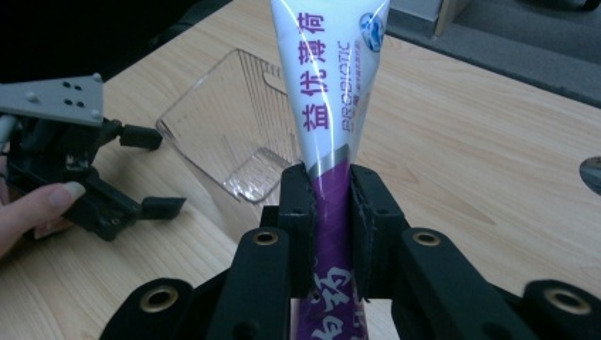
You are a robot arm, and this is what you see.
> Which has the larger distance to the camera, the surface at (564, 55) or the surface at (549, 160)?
The surface at (564, 55)
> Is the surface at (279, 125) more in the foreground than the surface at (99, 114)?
No
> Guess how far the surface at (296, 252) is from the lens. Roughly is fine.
~8 cm
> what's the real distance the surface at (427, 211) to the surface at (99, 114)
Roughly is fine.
~28 cm
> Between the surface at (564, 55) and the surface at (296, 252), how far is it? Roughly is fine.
~158 cm
